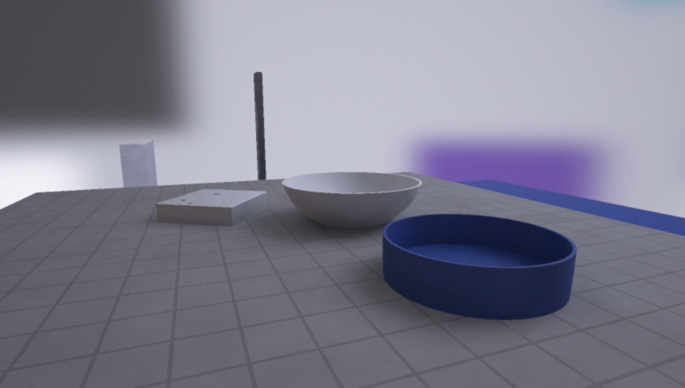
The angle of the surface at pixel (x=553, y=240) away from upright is 0°.
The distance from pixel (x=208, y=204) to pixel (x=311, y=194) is 14.4 cm.
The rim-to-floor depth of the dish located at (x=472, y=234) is 2.9 cm.
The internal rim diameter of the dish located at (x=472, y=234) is 13.5 cm.
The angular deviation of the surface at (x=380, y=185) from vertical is 30°.
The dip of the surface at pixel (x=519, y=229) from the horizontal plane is 90°.
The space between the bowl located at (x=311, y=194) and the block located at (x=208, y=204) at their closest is 5.3 cm.
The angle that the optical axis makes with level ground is 11°.
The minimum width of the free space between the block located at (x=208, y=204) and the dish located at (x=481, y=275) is 20.4 cm.
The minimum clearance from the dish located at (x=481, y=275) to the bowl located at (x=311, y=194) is 4.7 cm.
